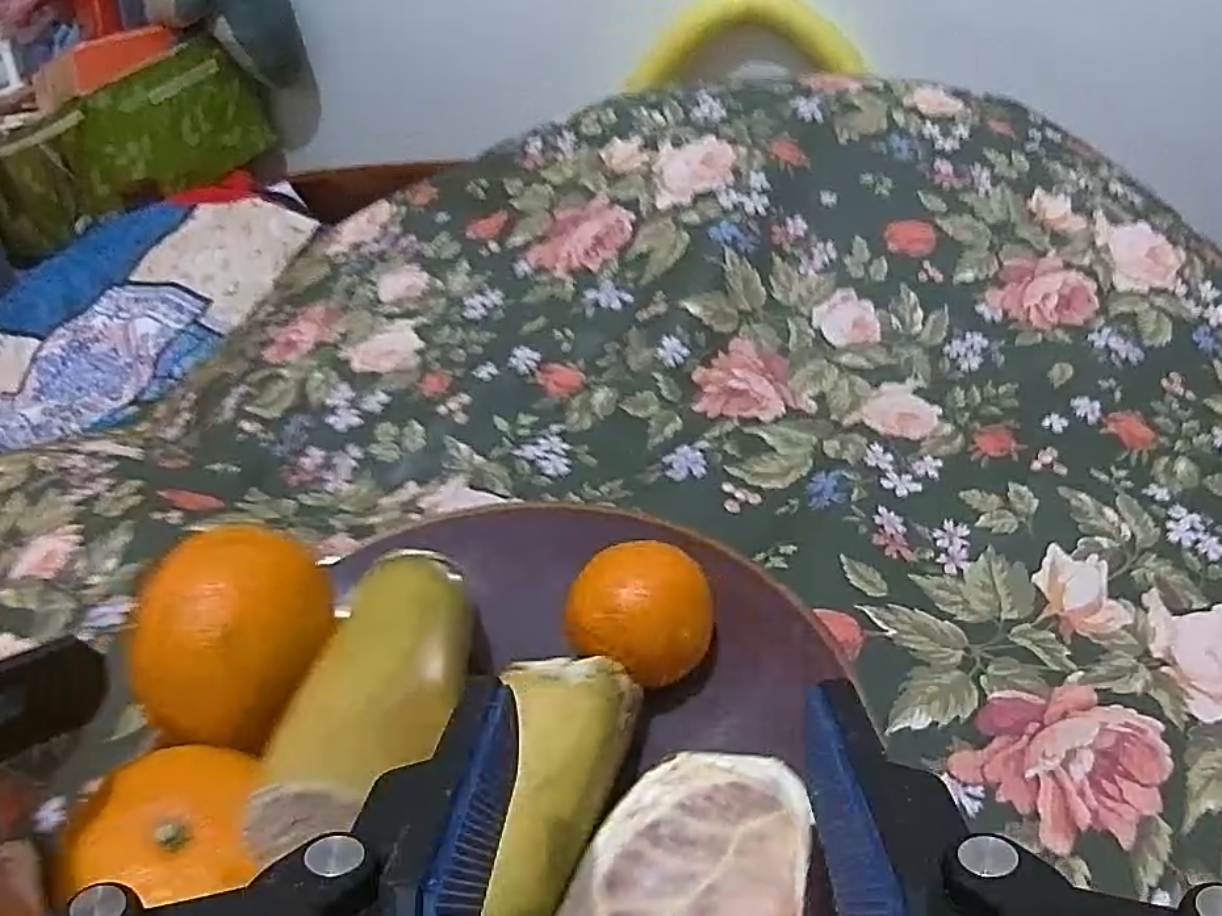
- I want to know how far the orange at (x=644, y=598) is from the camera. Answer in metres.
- Estimated at 0.190 metres.
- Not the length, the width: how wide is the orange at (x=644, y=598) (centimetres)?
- I'd put it at 3.6 centimetres.
